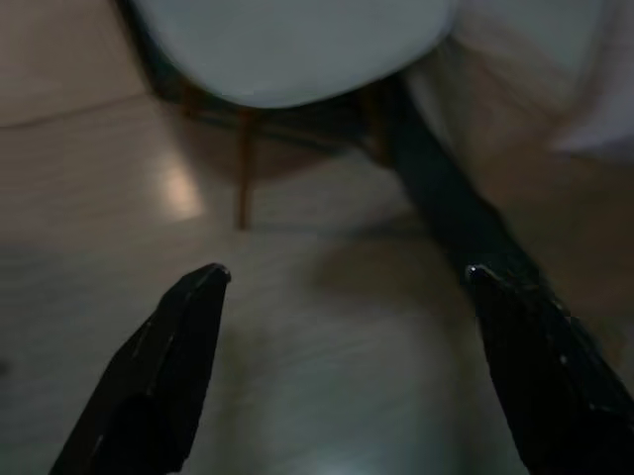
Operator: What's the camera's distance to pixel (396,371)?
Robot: About 81.3 centimetres
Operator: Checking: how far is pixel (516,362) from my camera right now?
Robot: About 8.4 centimetres
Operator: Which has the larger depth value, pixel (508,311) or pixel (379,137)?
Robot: Pixel (379,137)
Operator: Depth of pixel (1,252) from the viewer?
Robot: About 87.2 centimetres
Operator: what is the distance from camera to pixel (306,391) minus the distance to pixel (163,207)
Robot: About -14.3 centimetres
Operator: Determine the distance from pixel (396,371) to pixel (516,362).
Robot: About 77.8 centimetres
